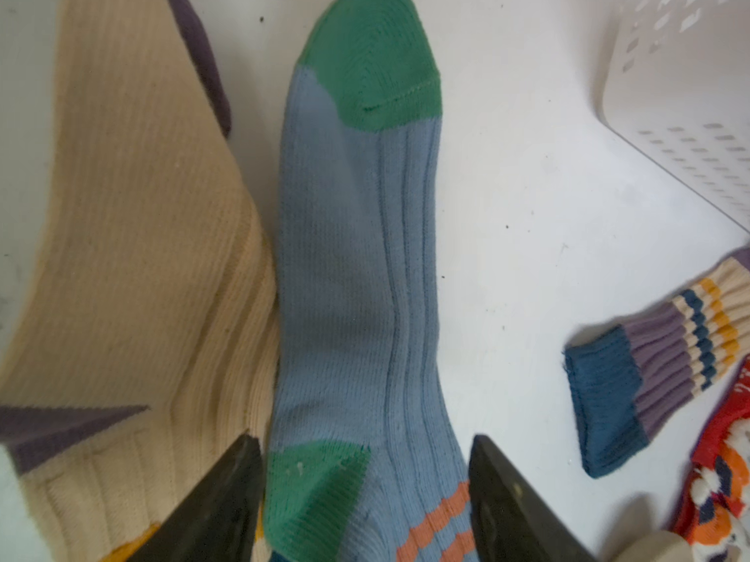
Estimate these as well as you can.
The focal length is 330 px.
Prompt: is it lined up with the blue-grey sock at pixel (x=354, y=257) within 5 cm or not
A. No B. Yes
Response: B

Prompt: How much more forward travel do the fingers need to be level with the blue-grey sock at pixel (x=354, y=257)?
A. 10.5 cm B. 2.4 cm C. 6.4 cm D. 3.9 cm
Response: C

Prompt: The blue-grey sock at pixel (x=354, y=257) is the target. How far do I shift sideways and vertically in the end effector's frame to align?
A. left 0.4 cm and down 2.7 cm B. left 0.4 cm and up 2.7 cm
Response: B

